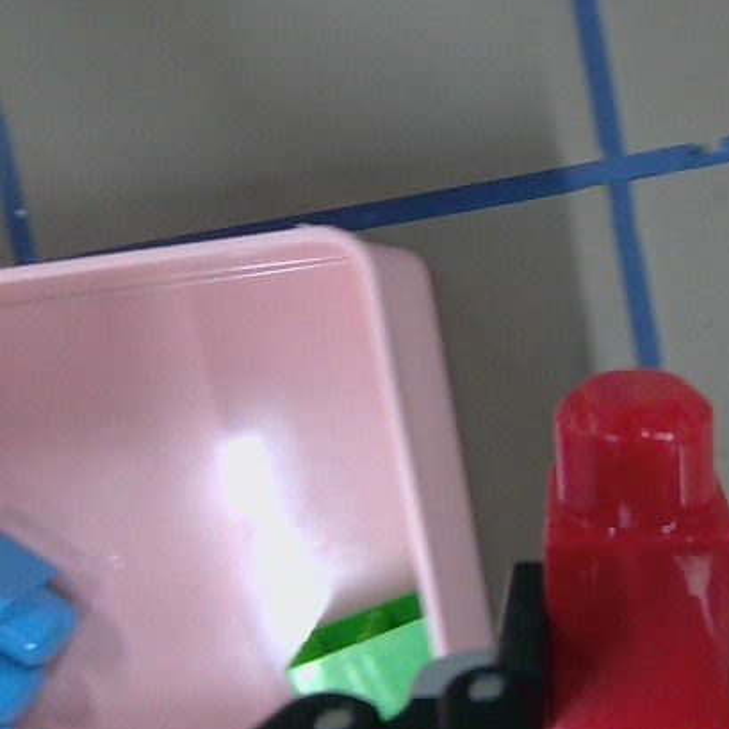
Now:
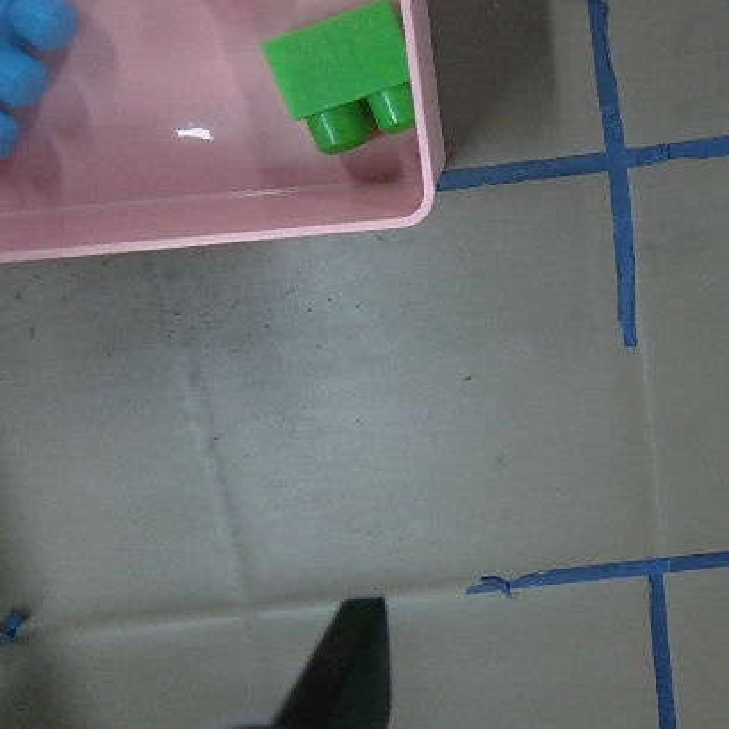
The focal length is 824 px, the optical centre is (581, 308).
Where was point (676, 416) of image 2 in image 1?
out of view
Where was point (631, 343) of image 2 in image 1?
out of view
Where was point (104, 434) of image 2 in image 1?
out of view
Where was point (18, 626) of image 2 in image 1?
out of view
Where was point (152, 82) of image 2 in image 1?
[165, 668]
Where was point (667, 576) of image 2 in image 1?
out of view
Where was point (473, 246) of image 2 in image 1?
out of view
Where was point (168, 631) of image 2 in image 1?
out of view
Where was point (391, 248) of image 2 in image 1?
out of view
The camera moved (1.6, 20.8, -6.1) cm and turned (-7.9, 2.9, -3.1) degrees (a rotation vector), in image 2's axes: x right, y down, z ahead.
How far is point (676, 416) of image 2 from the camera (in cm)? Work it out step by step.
In image 1: out of view, so can't triangulate
Depth by eye ≈ 46.7 cm
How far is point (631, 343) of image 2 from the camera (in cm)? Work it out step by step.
In image 1: out of view, so can't triangulate
Depth by eye ≈ 45.6 cm
